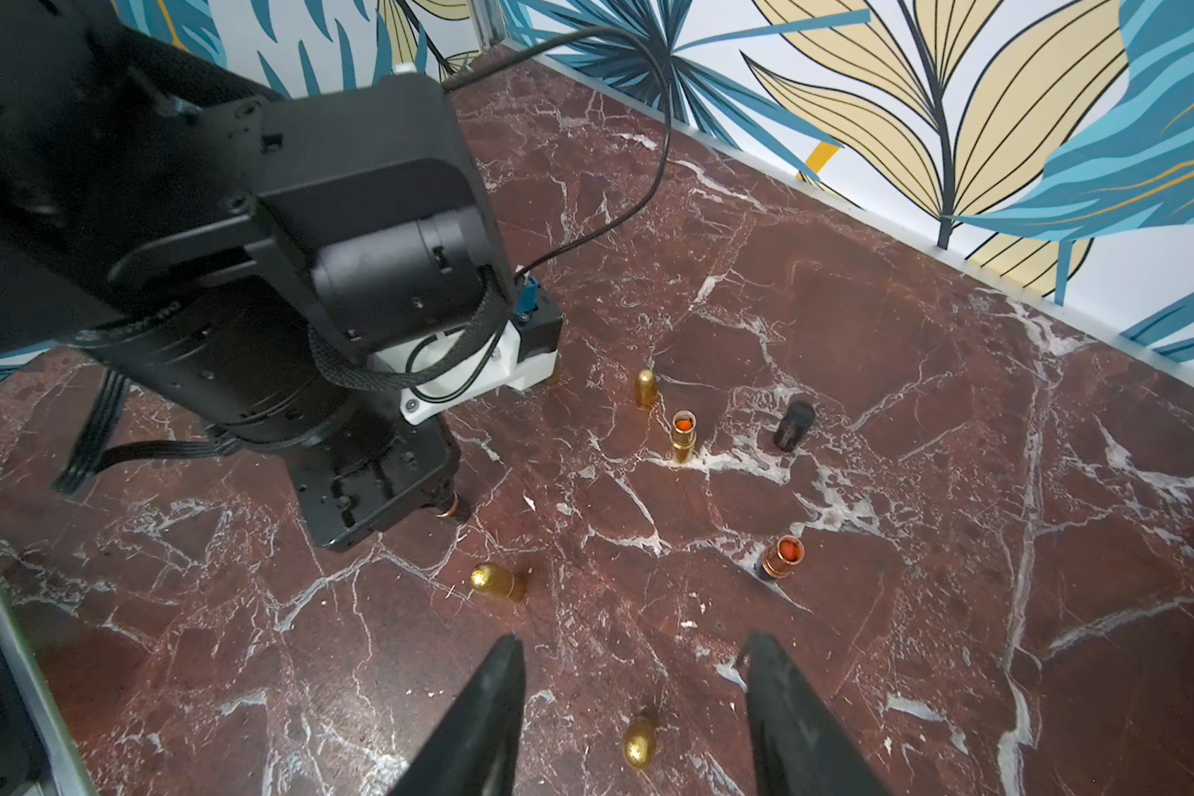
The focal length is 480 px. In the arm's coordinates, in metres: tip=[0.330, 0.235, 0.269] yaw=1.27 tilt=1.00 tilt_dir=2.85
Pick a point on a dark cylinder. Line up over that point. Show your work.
Dark cylinder: at (800, 415)
Spot straight below the gripper: (636, 683)
Error right in the picture ≈ 0.118 m
Error up in the picture ≈ 0.158 m
Picture right, in the arm's axes = (cos(yaw), sin(yaw)) = (cos(1.27), sin(1.27)) = (0.296, 0.955)
Picture up, in the arm's axes = (-sin(yaw), cos(yaw)) = (-0.955, 0.296)
Move = error right · picture right + error up · picture up = 0.118 · (0.296, 0.955) + 0.158 · (-0.955, 0.296) = (-0.116, 0.159) m
New position = tip + move = (0.330, 0.235) + (-0.116, 0.159) = (0.214, 0.394) m
Length of the move = √((-0.116)² + 0.159²) = 0.197 m
Lined up already (within 0.02 m)? 0.197 ≥ 0.02, so no
